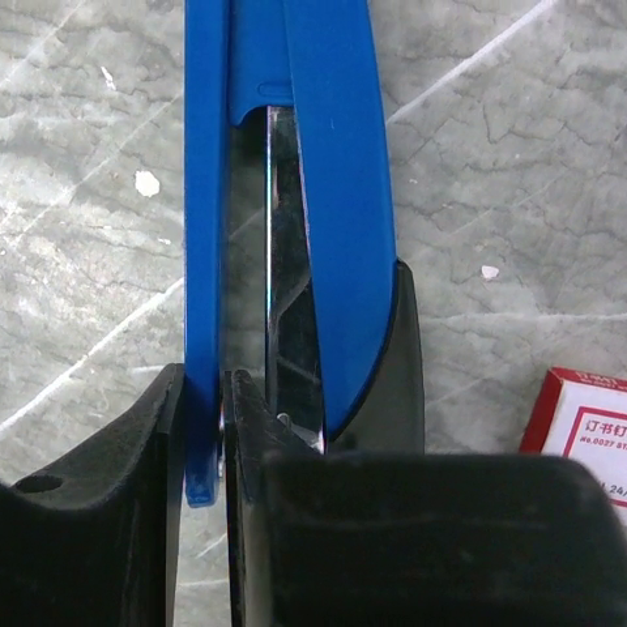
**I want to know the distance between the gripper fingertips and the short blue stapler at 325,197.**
The distance separating the short blue stapler at 325,197 from the fingertips is 5.6 cm.

